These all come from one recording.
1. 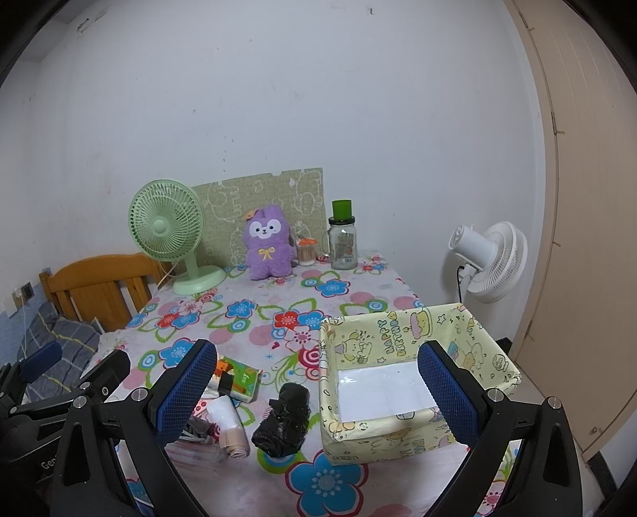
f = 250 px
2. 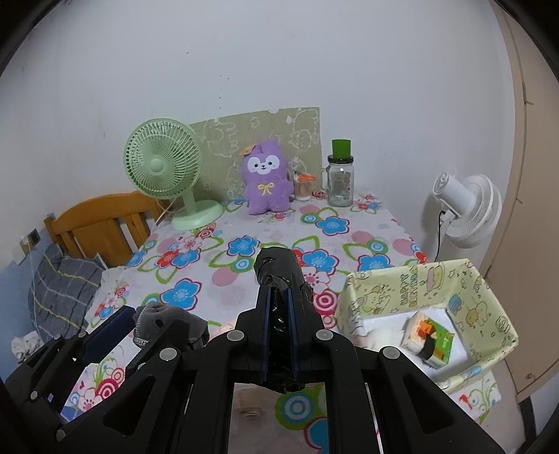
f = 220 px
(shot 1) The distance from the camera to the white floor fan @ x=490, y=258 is 640 millimetres.
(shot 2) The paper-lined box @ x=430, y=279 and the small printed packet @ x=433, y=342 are 84 millimetres apart.
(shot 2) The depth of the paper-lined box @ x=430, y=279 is 228 millimetres.
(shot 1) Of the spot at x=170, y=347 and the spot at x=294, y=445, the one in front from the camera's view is the spot at x=294, y=445.
